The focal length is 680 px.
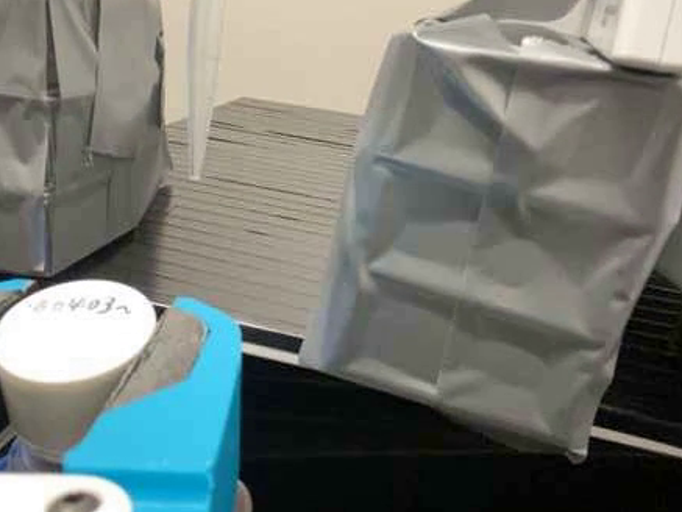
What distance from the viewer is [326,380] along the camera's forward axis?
0.872ft

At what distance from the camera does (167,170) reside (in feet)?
1.326

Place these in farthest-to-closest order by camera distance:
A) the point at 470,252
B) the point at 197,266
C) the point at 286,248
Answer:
the point at 286,248 → the point at 197,266 → the point at 470,252

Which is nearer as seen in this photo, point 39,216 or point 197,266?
point 39,216

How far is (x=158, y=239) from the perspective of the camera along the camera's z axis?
0.328m

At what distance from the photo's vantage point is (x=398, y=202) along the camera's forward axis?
0.656 feet

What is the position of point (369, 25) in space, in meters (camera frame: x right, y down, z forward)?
(0.030, -0.249, 0.743)

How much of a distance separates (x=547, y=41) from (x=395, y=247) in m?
0.069

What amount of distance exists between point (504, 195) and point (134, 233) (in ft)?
0.662

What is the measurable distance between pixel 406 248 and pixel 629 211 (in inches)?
2.35

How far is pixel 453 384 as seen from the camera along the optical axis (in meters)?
0.218

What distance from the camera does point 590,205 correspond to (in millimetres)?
189

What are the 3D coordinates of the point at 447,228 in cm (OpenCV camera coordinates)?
(3.1, -0.8, 20.0)

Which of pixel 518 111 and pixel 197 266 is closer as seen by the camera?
pixel 518 111

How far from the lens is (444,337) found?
21.3 centimetres

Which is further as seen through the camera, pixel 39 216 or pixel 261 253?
pixel 261 253

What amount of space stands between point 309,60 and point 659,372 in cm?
58.3

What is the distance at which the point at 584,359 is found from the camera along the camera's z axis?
20.5cm

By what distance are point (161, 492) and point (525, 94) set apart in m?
0.146

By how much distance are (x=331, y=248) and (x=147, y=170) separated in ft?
0.477

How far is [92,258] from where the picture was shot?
29.7 centimetres

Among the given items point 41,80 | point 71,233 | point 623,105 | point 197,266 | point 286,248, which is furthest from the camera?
point 286,248

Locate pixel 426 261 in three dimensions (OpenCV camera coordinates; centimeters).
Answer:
(2.5, 0.2, 20.5)
